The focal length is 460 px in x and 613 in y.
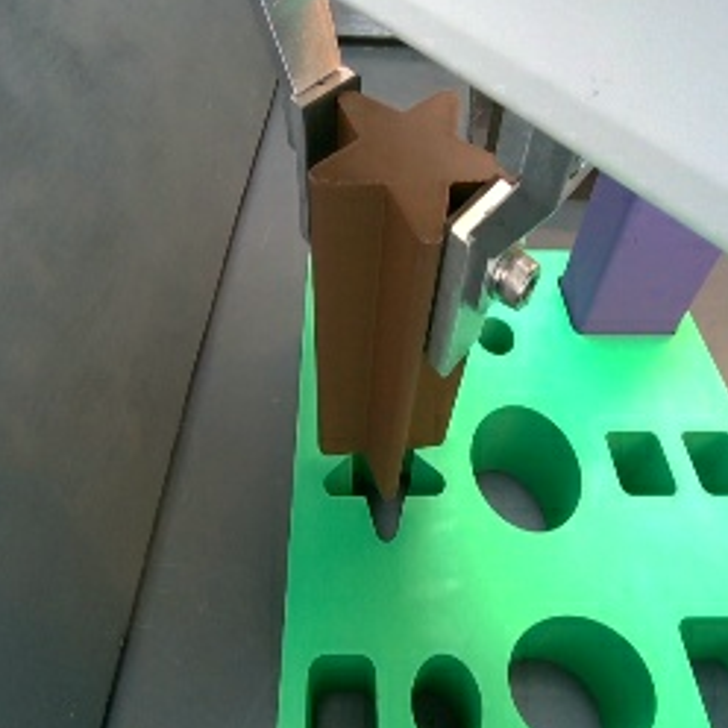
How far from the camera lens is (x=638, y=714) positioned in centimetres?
18.4

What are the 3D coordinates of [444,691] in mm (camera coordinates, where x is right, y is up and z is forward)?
(37, -112, 208)

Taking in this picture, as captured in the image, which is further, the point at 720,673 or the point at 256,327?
the point at 256,327

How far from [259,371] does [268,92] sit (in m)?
0.28

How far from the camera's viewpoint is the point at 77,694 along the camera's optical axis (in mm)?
203

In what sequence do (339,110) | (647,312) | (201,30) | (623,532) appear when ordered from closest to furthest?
(339,110), (623,532), (647,312), (201,30)

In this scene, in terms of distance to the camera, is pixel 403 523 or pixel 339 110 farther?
pixel 403 523

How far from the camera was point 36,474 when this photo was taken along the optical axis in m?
0.21

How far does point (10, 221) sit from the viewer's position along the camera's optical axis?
237mm

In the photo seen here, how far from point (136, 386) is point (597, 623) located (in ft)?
0.84

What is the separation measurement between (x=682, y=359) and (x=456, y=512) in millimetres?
152

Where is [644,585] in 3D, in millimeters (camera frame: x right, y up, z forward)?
(119, -71, 196)

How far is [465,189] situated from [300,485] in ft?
0.44

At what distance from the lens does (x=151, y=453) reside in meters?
0.27

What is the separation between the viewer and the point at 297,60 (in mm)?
127

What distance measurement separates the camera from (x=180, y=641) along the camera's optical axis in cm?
22.8

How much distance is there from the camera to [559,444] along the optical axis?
237mm

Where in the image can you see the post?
(380,315)
